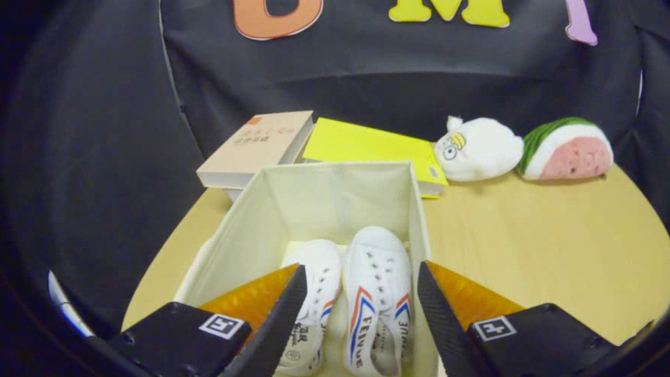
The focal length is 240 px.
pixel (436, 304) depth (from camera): 10.1 cm
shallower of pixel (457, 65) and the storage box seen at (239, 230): the storage box seen at (239, 230)
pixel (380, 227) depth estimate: 30.2 cm
